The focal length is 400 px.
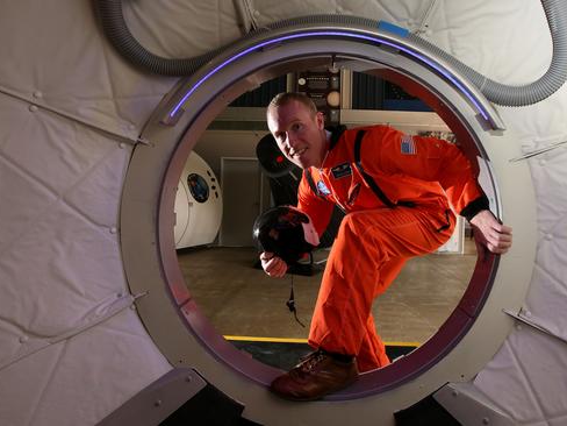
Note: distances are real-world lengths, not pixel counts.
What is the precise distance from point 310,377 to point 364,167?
909mm

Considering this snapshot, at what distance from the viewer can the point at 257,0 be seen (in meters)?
1.40

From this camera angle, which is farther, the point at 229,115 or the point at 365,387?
the point at 229,115

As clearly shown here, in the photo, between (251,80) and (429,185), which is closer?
(251,80)

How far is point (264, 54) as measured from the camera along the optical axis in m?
1.41

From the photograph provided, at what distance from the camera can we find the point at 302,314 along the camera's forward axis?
11.1 feet

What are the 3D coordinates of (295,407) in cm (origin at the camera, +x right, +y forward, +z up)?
(4, 138, -67)

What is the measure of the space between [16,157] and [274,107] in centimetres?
99

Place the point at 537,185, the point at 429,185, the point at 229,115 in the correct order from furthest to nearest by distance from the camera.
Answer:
the point at 229,115, the point at 429,185, the point at 537,185

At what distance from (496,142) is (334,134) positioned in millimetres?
781

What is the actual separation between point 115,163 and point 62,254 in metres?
0.35

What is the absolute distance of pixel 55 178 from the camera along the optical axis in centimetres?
140

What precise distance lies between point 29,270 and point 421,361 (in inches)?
54.4

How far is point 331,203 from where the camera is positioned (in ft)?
7.21

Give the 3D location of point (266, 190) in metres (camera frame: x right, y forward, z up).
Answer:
(-0.26, 6.52, 0.37)

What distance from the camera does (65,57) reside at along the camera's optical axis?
1.41 metres

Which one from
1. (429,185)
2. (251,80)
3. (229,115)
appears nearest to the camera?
(251,80)

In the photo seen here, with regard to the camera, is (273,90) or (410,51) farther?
(273,90)

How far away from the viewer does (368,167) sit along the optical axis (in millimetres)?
1761

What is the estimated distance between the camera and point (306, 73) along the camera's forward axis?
5.07 metres

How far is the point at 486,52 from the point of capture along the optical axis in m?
1.30

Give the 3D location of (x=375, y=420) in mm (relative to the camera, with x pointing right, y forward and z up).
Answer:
(315, 1334, -703)

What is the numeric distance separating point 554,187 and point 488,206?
0.69 ft
